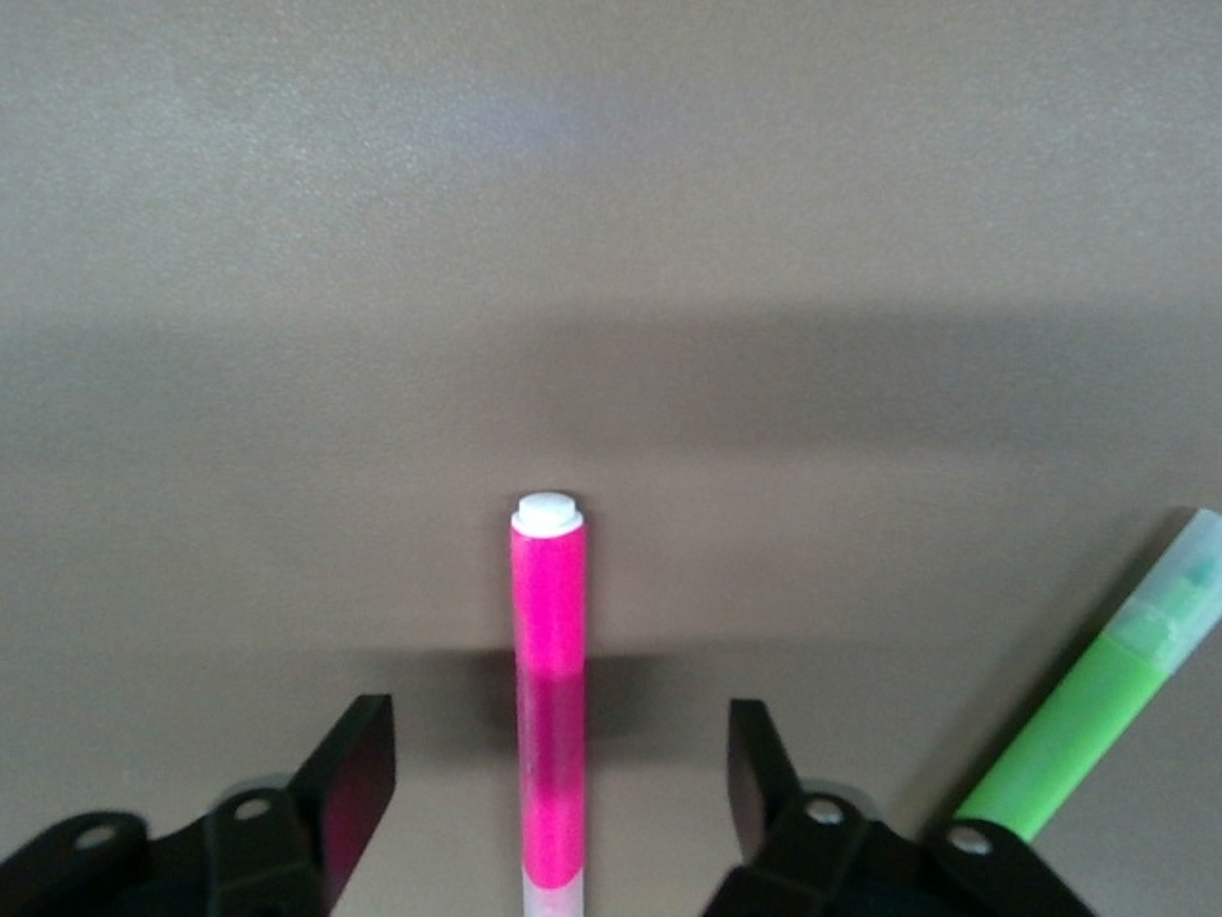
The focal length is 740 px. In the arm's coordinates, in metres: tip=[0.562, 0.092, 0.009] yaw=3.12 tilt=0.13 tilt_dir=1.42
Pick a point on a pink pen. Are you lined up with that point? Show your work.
Pink pen: pixel (547, 698)
Spot straight below the gripper: (567, 730)
Error right in the image ≈ -0.004 m
Error up in the image ≈ 0.008 m
Image right, in the arm's axes = (cos(yaw), sin(yaw)) = (cos(3.12), sin(3.12)) = (-1.000, 0.022)
Image up, in the arm's axes = (-sin(yaw), cos(yaw)) = (-0.022, -1.000)
Move = error right × image right + error up × image up = -0.004 × (-1.000, 0.022) + 0.008 × (-0.022, -1.000) = (0.004, -0.008) m
Target = tip + move = (0.562, 0.092) + (0.004, -0.008) = (0.566, 0.084) m
Distance to move = √(0.004² + (-0.008)²) = 0.009 m
Lined up (within 0.02 m)? 0.009 < 0.02, so yes
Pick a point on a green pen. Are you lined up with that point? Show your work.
Green pen: pixel (1110, 698)
Spot straight below the gripper: (567, 730)
Error right in the image ≈ 0.122 m
Error up in the image ≈ 0.004 m
Image right, in the arm's axes = (cos(yaw), sin(yaw)) = (cos(3.12), sin(3.12)) = (-1.000, 0.022)
Image up, in the arm's axes = (-sin(yaw), cos(yaw)) = (-0.022, -1.000)
Move = error right × image right + error up × image up = 0.122 × (-1.000, 0.022) + 0.004 × (-0.022, -1.000) = (-0.122, -0.001) m
Target = tip + move = (0.562, 0.092) + (-0.122, -0.001) = (0.440, 0.091) m
Distance to move = √((-0.122)² + (-0.001)²) = 0.122 m
Lined up (within 0.02 m)? 0.122 ≥ 0.02, so no
